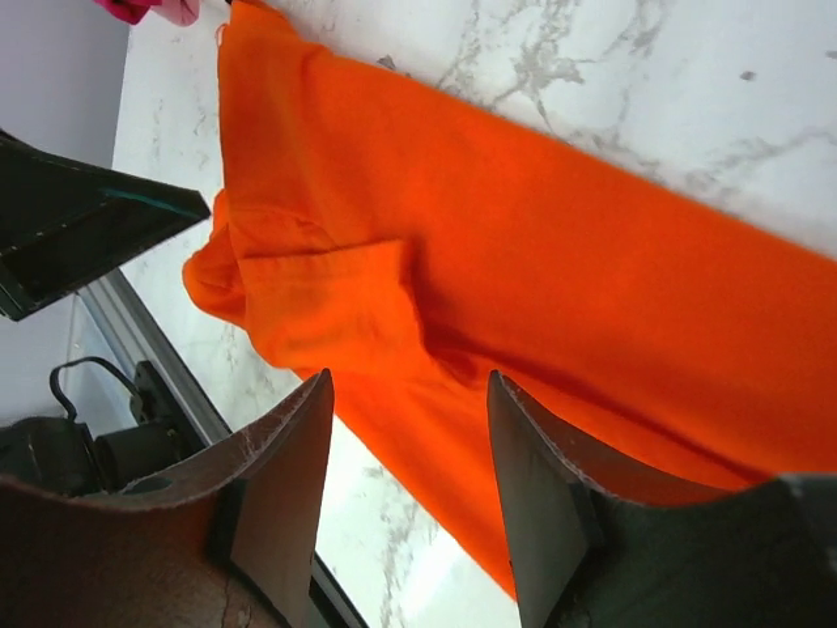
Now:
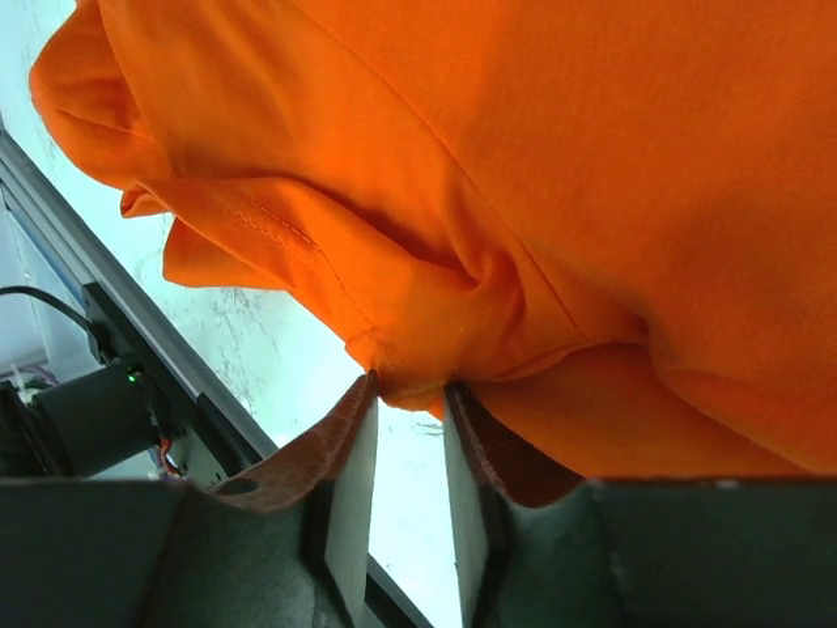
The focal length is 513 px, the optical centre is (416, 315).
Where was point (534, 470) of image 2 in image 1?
on the gripper
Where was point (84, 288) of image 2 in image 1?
[139, 364]
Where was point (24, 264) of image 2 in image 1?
[75, 337]
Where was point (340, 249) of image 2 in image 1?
[338, 369]
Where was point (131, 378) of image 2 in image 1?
[168, 434]
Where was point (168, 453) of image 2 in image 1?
hidden
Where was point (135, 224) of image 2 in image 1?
[199, 328]
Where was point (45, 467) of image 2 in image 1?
[101, 487]
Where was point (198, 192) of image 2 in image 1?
[267, 329]
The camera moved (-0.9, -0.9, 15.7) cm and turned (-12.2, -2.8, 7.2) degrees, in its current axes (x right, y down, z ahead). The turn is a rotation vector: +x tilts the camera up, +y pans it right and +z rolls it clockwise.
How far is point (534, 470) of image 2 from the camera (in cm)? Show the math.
Same point in image 1: it moves with the camera, so can't triangulate
Depth ≈ 8.0 cm
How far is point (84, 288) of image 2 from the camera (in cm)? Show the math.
Same point in image 1: (139, 364)
Lens distortion: small
With the camera's turn undone = (139, 364) rotated by (12.2, 2.8, -7.2) degrees = (173, 287)
Shift in x = 173 - 84 = 89 px
Pixels from centre = 173 - 416 = -243 px
Depth = (focal length · move right - pixels from centre · move ahead) / shift = (513 · (-0.9) - (-243) · 15.7) / 89 = (-461.7 - (-3815.1)) / 89 = 3353.4 / 89 = 37.7 cm
